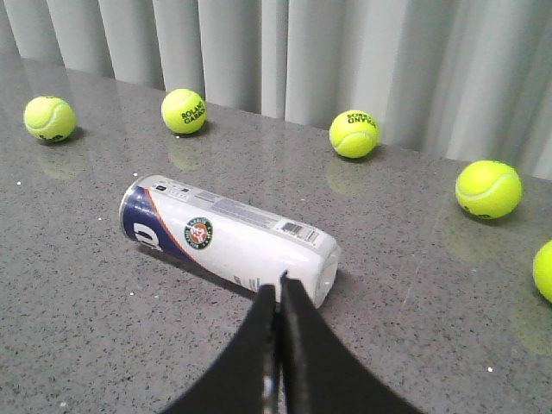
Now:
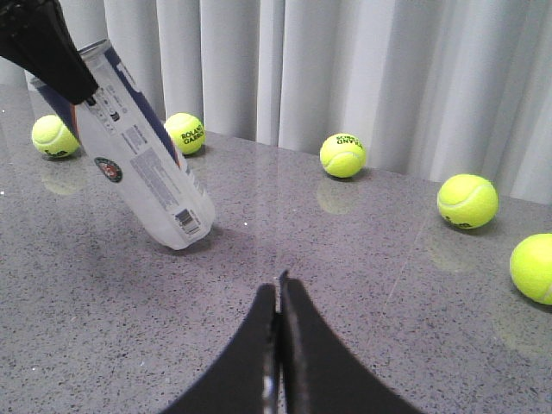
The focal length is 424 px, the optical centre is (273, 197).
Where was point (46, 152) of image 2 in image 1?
[40, 137]
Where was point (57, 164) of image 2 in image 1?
[53, 149]
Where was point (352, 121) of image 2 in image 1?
[363, 96]
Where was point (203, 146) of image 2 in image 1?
[205, 122]
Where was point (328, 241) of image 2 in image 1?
[338, 236]
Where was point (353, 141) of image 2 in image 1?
[365, 120]
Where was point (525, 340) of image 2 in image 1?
[546, 352]
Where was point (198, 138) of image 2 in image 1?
[200, 116]
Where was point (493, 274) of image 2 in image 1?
[514, 273]
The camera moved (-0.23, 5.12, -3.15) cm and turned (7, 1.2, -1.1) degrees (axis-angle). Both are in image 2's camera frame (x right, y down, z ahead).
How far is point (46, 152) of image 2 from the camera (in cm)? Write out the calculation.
Match in image 1: (40, 137)
Lens distortion: small
Corrected for the turn = (40, 137) rotated by (-7, -1.2, 1.1) degrees = (32, 184)
Shift in y = 184 − 152 = 32 px
Pixels from centre = 184 − 197 = -13 px
Depth = (focal length × move down − pixels from centre × move ahead) / shift = (424 × 5.12 − (-13) × (-3.15)) / 32 = (2170.88 − 40.95) / 32 = 2129.93 / 32 = 66.6 cm
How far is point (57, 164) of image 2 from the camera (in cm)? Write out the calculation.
Match in image 1: (53, 149)
Lens distortion: small
Corrected for the turn = (53, 149) rotated by (-7, -1.2, 1.1) degrees = (44, 196)
Shift in y = 196 − 164 = 32 px
Pixels from centre = 196 − 197 = -1 px
Depth = (focal length × move down − pixels from centre × move ahead) / shift = (424 × 5.12 − (-1) × (-3.15)) / 32 = (2170.88 − 3.15) / 32 = 2167.73 / 32 = 67.7 cm
